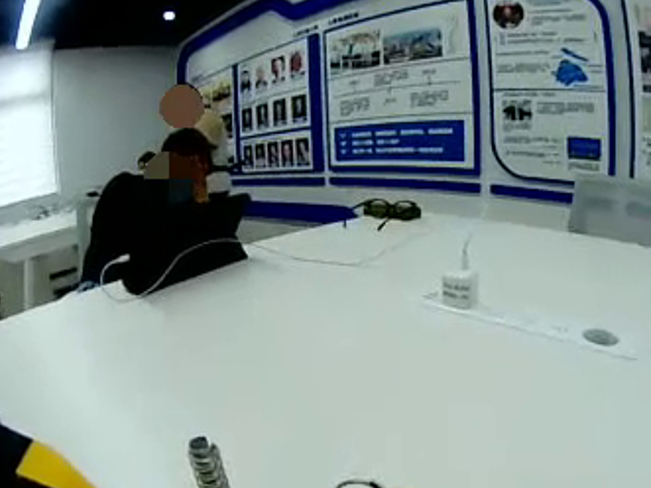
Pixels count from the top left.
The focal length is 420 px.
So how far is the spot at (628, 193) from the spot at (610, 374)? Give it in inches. 31.0 inches
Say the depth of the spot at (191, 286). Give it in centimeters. 61.0 centimeters
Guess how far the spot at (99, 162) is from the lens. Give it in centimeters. 402.8 centimeters
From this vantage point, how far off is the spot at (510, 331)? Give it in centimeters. 38.7 centimeters
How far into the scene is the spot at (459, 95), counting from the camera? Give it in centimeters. 219.0 centimeters
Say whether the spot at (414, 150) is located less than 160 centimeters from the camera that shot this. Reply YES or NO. NO
